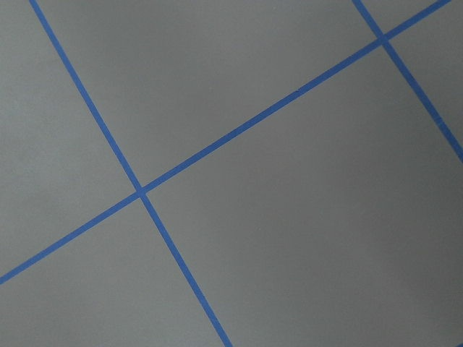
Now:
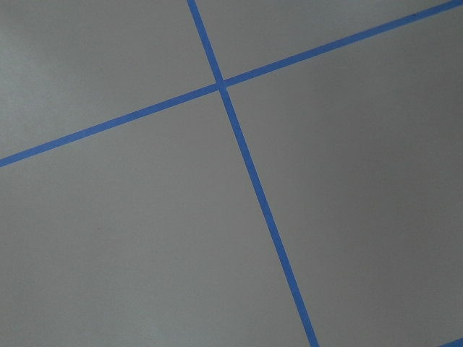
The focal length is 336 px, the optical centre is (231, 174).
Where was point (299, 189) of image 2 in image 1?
[225, 270]
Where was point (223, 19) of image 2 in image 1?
[132, 133]
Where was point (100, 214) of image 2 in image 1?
[68, 319]
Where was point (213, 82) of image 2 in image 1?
[133, 191]
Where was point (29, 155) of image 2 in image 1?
[4, 280]
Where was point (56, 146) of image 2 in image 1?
[22, 269]
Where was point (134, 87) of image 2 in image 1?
[72, 207]
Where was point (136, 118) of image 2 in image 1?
[79, 234]
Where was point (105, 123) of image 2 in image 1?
[56, 243]
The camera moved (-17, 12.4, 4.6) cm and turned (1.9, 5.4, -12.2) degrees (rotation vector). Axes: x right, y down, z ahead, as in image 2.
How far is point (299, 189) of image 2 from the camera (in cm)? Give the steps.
Match in image 1: (225, 270)
Lens distortion: small
Corrected for the turn = (225, 270) rotated by (-1.9, -5.4, 12.2) degrees = (171, 276)
Parallax in x = 171 - 299 = -128 px
Pixels from centre = 171 - 231 = -60 px
Depth = (focal length × move right - pixels from centre × move ahead) / parallax = (336 × (-17) - (-60) × 4.6) / (-128) = (-5712 - (-276)) / (-128) = -5436 / (-128) = 42.5 cm
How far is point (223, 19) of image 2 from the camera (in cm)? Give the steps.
Match in image 1: (132, 133)
Lens distortion: small
Corrected for the turn = (132, 133) rotated by (-1.9, -5.4, 12.2) degrees = (107, 119)
Parallax in x = 107 - 223 = -116 px
Pixels from centre = 107 - 231 = -124 px
Depth = (focal length × move right - pixels from centre × move ahead) / parallax = (336 × (-17) - (-124) × 4.6) / (-116) = (-5712 - (-570.4)) / (-116) = -5141.6 / (-116) = 44.3 cm
